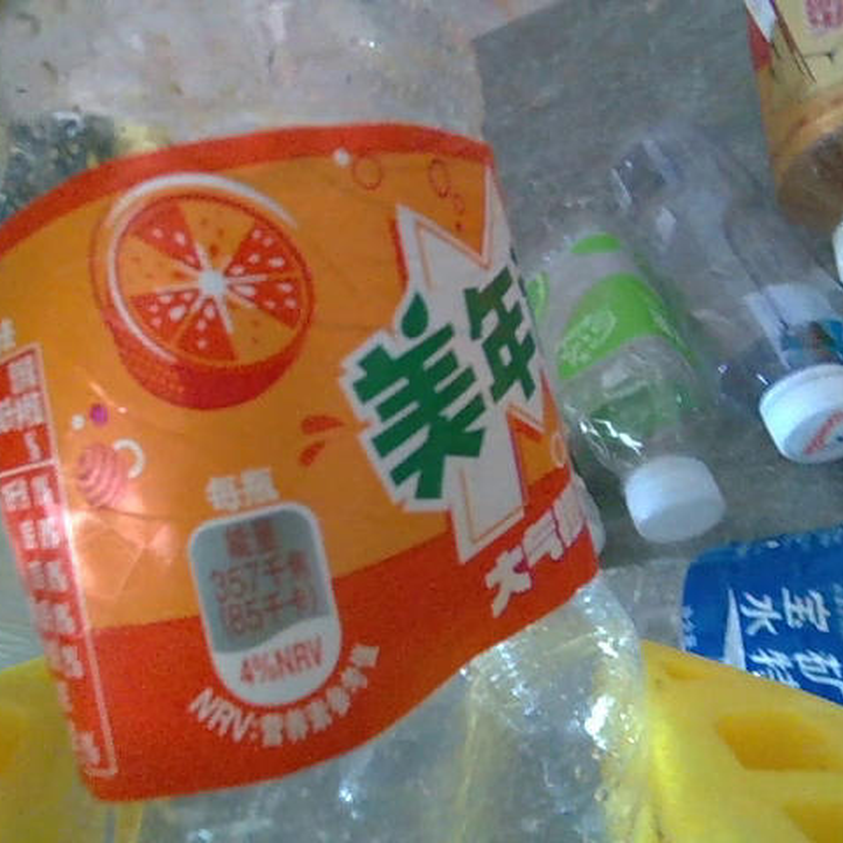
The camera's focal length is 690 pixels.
the orange-label bottle located at x=255, y=390 width estimate = 5.3 centimeters
the orange-label bottle located at x=255, y=390 z distance from camera = 5.4 centimeters
sensor-to-brown bottle located at x=842, y=65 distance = 24.4 centimeters
